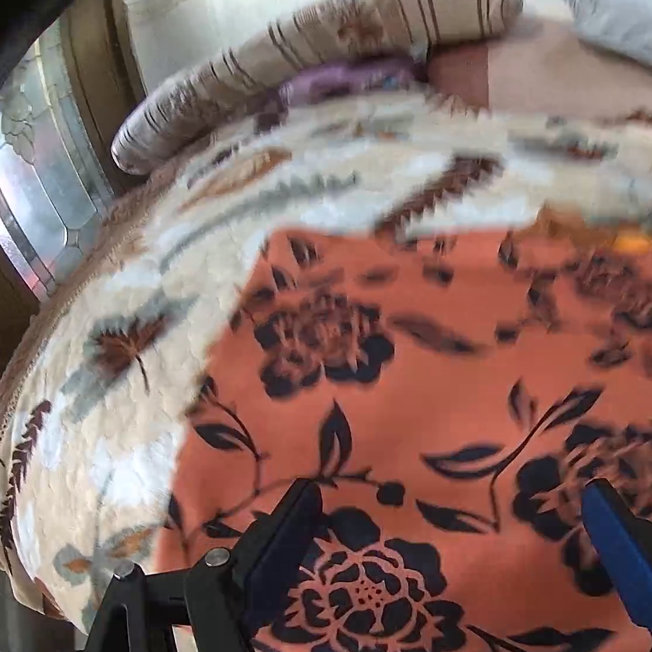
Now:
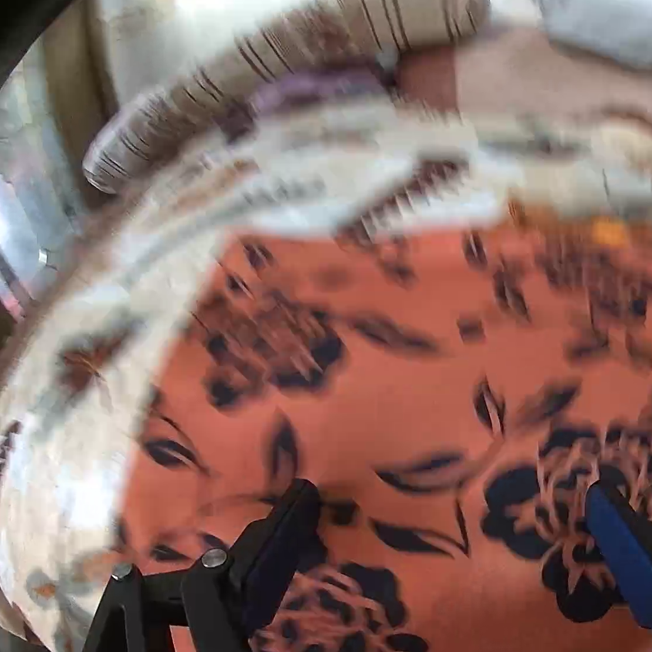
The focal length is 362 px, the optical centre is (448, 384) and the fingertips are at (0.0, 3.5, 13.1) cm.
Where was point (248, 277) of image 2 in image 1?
[294, 272]
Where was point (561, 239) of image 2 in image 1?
[588, 247]
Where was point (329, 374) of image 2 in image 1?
[376, 369]
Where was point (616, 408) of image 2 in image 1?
[632, 412]
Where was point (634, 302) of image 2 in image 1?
out of view
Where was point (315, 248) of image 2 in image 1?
[354, 244]
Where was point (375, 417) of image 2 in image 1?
[419, 410]
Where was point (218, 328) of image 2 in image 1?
[266, 320]
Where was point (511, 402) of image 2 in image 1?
[541, 402]
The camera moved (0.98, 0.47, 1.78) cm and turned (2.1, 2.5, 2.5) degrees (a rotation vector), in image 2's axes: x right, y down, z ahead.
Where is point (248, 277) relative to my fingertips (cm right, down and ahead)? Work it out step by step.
In image 1: (294, 272)
Lens distortion: too large to triangulate
Depth ~ 18.3 cm
Right of the camera ~ -11.8 cm
Down from the camera ~ -6.3 cm
Offset = (right, down, depth) - fingertips = (-11.8, -6.3, 18.3) - (0.0, 3.5, 13.1) = (-11.8, -9.8, 5.2) cm
Between the fingers? no
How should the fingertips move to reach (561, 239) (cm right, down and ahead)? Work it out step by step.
In image 1: (588, 247)
Lens distortion: too large to triangulate
Depth ~ 21.9 cm
Right of the camera ~ 7.5 cm
Down from the camera ~ -9.6 cm
Offset = (right, down, depth) - fingertips = (7.5, -9.6, 21.9) - (0.0, 3.5, 13.1) = (7.5, -13.1, 8.8) cm
Between the fingers? no
